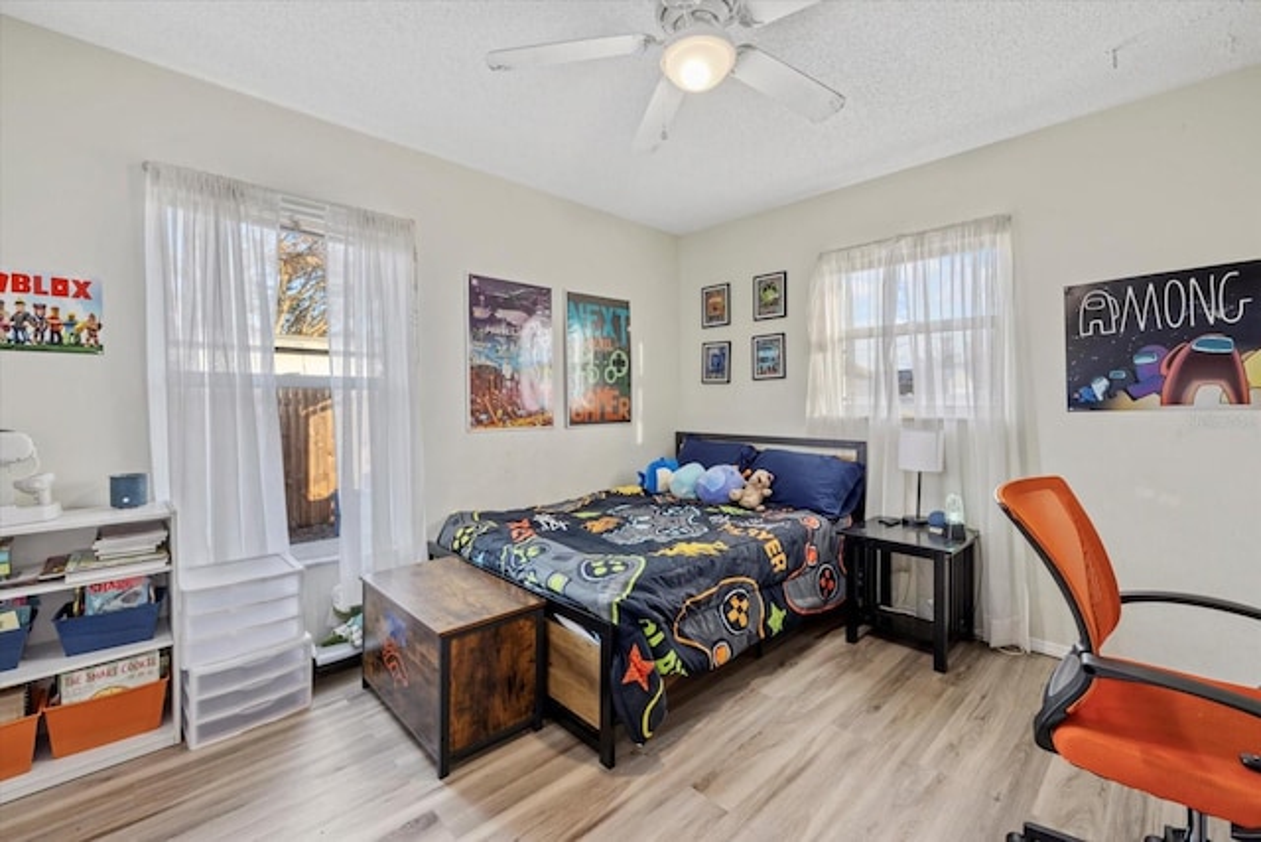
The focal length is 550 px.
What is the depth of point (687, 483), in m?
3.652
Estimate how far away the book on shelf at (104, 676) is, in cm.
195.6
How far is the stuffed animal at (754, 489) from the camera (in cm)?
339.5
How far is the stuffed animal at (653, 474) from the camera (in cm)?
383.4
